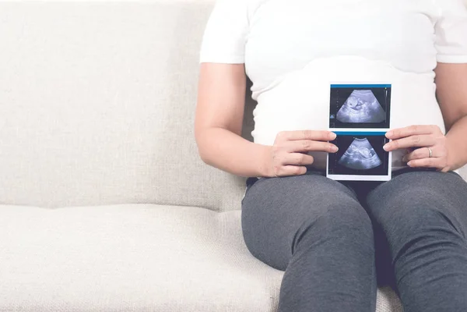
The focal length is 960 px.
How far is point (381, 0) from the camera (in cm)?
196.5
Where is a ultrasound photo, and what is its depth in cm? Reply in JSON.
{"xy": [359, 106], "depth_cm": 175.1}
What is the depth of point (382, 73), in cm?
191.2
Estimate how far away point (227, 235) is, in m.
1.981
